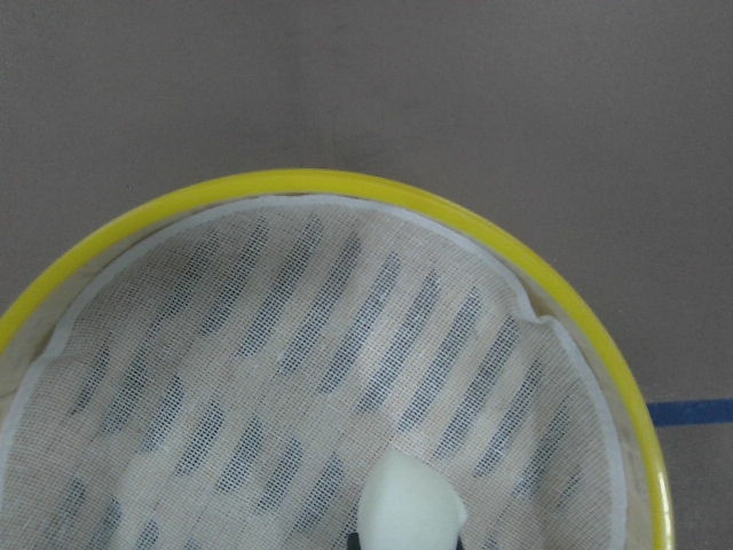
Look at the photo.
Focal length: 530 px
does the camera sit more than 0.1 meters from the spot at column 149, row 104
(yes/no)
yes
